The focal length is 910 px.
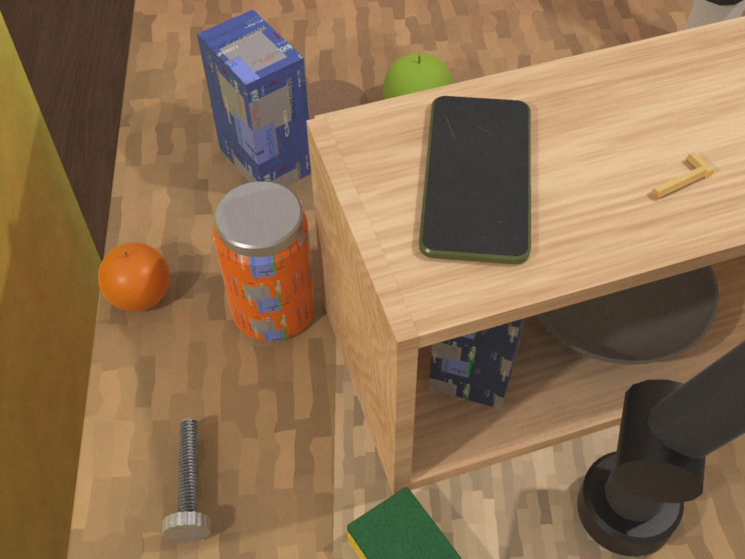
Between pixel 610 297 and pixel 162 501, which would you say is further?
pixel 610 297

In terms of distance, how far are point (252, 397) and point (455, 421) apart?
0.607 ft

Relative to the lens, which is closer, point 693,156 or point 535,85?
point 693,156

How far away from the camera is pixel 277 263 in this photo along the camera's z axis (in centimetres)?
76.7

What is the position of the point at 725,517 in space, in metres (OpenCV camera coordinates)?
(0.293, 0.197, 0.756)

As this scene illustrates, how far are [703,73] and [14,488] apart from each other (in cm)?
98.3

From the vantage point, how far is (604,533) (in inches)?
28.33

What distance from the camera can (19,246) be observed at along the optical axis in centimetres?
129.0

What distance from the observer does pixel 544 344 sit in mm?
840

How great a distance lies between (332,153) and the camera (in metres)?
0.68

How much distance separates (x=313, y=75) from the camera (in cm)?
109.0

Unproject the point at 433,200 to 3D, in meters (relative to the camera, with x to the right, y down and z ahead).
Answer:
(0.043, -0.055, 0.638)

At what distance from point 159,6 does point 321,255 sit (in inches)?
21.15

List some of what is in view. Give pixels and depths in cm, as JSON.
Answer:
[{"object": "hex key", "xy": [686, 177], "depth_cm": 64.9}, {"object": "bolt", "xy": [186, 515], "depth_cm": 72.1}]

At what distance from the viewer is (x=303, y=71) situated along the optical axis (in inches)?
34.68

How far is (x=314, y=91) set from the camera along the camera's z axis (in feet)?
3.49

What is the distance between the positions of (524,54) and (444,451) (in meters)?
0.55

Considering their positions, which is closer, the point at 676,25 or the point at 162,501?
the point at 162,501
